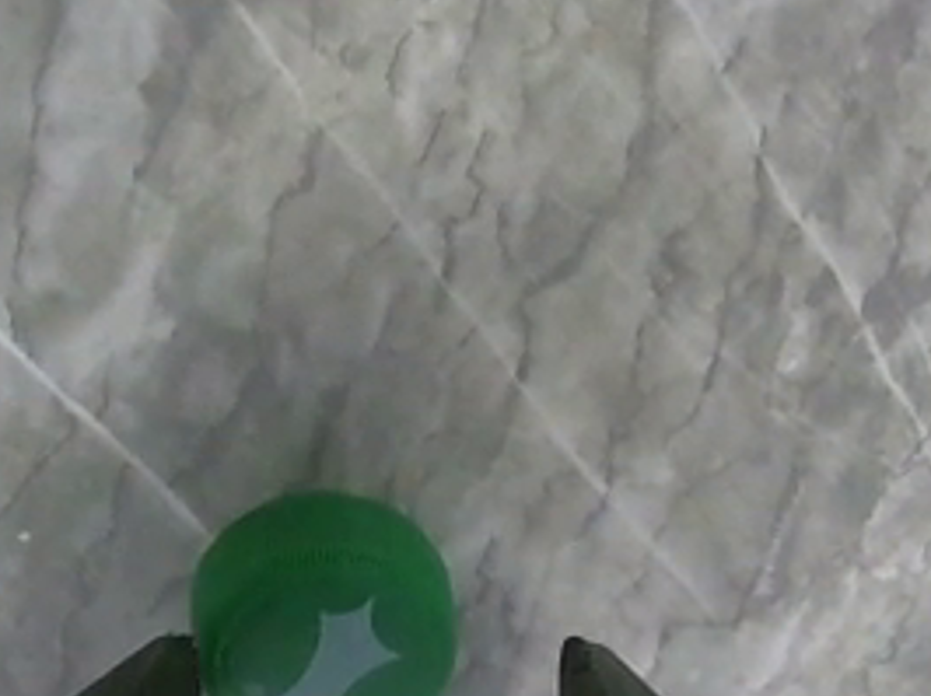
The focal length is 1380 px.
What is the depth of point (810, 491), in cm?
16.2
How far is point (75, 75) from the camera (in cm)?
13.0
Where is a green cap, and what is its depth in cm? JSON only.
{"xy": [320, 596], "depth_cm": 14.6}
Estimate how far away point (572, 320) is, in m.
0.15
